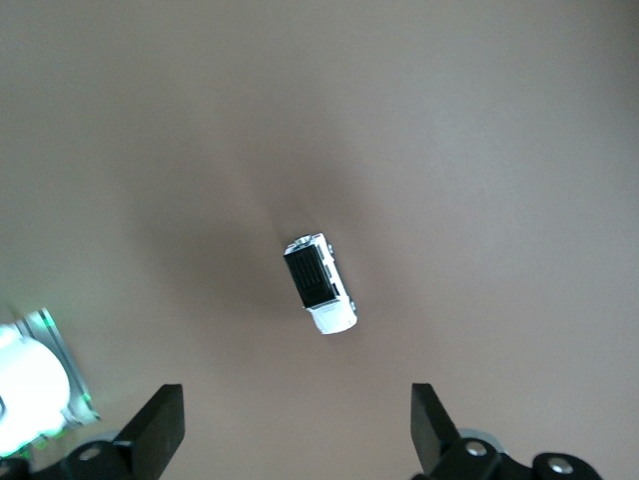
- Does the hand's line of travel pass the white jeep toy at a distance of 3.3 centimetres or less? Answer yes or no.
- yes
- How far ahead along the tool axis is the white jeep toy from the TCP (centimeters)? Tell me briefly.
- 26.6 centimetres ahead.
